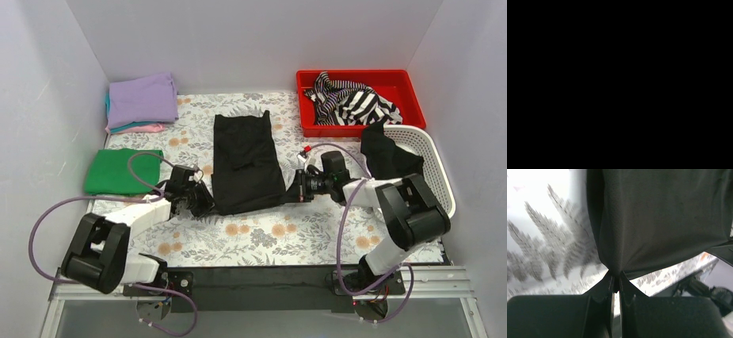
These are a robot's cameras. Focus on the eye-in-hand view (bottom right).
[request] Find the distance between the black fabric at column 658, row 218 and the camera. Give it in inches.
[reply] About 6.9 inches.
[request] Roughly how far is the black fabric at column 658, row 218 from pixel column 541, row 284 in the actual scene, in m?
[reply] 0.153 meters
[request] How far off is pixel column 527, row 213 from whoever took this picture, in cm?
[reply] Maybe 9.6 centimeters.
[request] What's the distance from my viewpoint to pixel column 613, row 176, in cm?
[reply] Around 10.2 centimeters.
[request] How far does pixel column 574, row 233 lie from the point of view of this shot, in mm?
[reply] About 127 millimeters from the camera.
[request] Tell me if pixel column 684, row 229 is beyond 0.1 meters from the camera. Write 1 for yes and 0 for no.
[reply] 1
